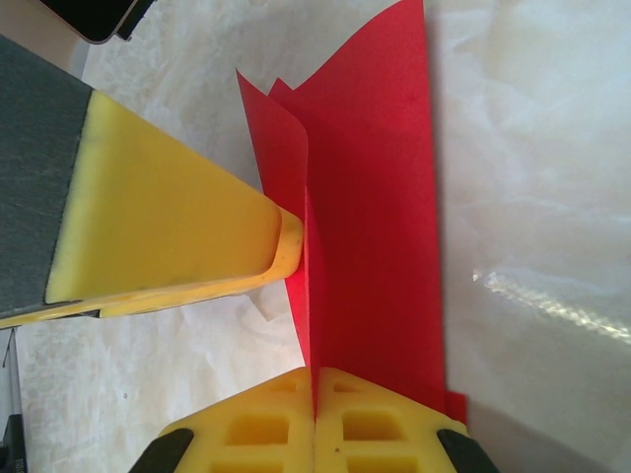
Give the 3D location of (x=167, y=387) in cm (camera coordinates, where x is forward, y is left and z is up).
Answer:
(17.3, 6.7, -6.6)

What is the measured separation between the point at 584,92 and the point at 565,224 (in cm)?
2.5

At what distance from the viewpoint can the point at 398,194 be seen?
98 millimetres

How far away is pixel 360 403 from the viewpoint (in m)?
0.072

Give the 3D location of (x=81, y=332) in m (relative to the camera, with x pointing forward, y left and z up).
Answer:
(0.287, 0.175, -0.069)

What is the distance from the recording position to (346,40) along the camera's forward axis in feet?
0.394

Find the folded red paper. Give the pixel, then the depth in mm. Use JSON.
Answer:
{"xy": [380, 197], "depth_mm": 102}

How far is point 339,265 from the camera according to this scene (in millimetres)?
107

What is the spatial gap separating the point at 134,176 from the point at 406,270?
6.2cm

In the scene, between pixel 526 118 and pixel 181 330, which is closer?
pixel 526 118

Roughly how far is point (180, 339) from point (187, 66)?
0.506 feet

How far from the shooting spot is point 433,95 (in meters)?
0.097

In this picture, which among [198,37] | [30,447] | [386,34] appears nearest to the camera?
[386,34]

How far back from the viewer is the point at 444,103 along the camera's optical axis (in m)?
0.094

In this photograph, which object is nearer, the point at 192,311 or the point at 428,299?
the point at 428,299

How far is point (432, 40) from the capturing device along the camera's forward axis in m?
0.100

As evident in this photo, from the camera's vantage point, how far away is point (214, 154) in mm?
179

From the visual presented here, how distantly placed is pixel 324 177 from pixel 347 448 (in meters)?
0.078
